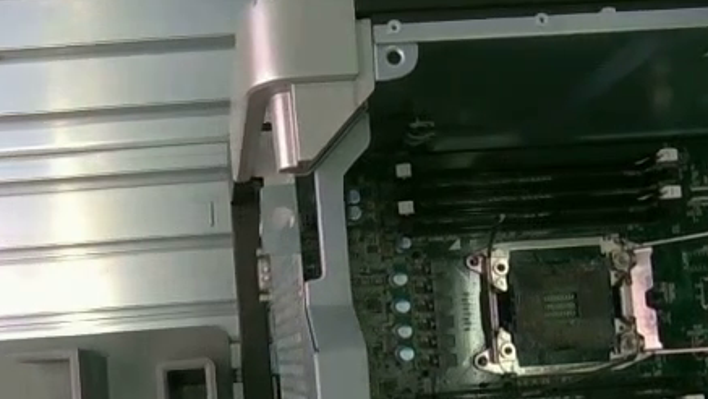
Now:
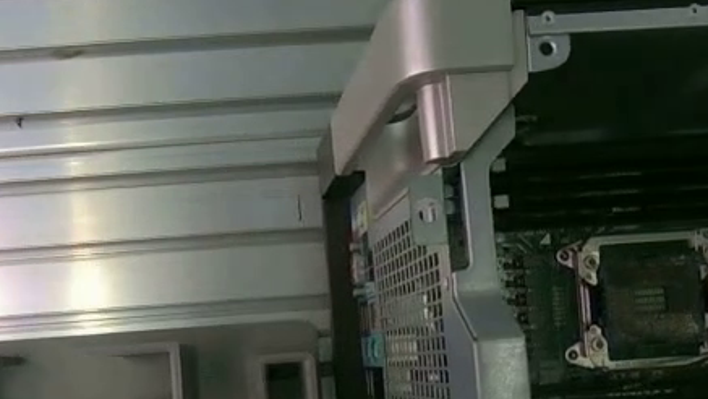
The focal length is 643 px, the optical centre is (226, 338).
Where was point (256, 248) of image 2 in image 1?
[168, 254]
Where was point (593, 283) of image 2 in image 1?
[502, 288]
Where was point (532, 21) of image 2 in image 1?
[378, 30]
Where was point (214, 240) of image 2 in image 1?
[126, 246]
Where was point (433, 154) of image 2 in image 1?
[283, 163]
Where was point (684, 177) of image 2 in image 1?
[595, 183]
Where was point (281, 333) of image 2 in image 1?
[191, 339]
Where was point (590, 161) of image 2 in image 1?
[501, 166]
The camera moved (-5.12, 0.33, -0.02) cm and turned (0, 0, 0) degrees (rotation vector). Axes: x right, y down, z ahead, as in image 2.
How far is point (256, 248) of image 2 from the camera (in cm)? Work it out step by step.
Same point in image 1: (168, 254)
Lens distortion: small
Corrected for the turn = (168, 254) rotated by (0, 0, 0) degrees = (168, 254)
Disparity in x = 168 - 256 = -88 px
Pixels from centre = 168 - 226 = -58 px
Depth = (focal length * move right - pixels from centre * move ahead) / disparity = (643 * (-5.12) - (-58) * (-0.02)) / (-88) = (-3292.16 - 1.16) / (-88) = -3293.32 / (-88) = 37.4 cm
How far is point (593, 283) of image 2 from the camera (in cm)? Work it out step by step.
Same point in image 1: (502, 288)
Lens distortion: small
Corrected for the turn = (502, 288) rotated by (0, 0, 0) degrees = (502, 288)
Disparity in x = 502 - 593 = -91 px
Pixels from centre = 502 - 226 = 276 px
Depth = (focal length * move right - pixels from centre * move ahead) / disparity = (643 * (-5.12) - 276 * (-0.02)) / (-91) = (-3292.16 - (-5.52)) / (-91) = -3286.64 / (-91) = 36.1 cm
